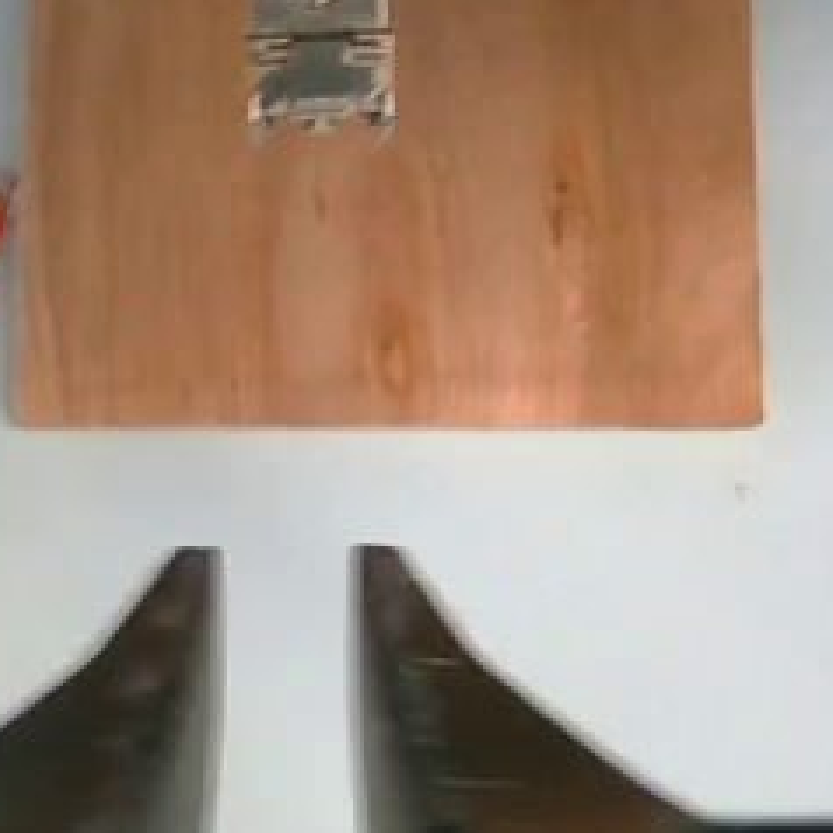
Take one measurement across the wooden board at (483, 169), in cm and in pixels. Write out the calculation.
Physical span ~ 21.7 cm
Edge pixels: (26, 169), (754, 169)
Apparent span = 754 - 26 = 728 px
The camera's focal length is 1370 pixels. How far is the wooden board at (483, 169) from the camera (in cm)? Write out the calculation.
Distance from the camera = focal length * physical span / apparent span = 1370 * 21.7 / 728 = 40.8 cm
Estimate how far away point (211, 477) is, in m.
0.412
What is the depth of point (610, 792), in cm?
8.5
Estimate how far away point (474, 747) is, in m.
0.092
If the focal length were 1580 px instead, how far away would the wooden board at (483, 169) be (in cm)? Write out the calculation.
Distance from the camera = focal length * physical span / apparent span = 1580 * 21.7 / 728 = 47.1 cm
